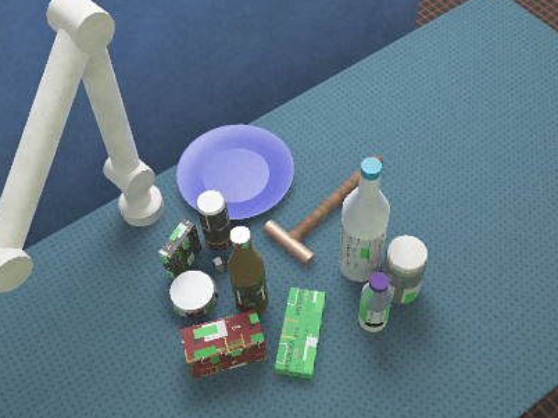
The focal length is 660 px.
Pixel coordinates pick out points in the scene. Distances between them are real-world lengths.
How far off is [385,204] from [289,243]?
0.796 feet

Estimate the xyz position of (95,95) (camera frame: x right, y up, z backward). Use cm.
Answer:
(-28.2, 17.4, -100.8)

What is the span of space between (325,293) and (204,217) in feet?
0.828

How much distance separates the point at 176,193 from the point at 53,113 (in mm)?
442

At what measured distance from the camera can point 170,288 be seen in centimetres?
117.2

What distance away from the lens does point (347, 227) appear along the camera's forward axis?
107.0 centimetres

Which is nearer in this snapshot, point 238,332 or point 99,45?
point 99,45

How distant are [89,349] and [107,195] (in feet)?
1.979

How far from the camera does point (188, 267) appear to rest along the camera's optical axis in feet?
4.025

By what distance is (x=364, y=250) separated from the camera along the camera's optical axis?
110.4cm

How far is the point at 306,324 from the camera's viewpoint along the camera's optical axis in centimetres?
113.6

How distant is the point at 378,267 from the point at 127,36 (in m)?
0.698

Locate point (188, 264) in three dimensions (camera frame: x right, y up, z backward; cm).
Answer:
(-16.9, -10.3, -122.2)

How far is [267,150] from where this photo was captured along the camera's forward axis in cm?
136.2

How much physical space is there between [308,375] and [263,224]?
317 millimetres

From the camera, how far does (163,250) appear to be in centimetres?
114.8

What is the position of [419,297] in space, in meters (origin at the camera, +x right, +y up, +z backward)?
(0.251, -0.158, -1.178)

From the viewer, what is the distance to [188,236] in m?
1.172

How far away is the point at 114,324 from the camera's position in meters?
1.176
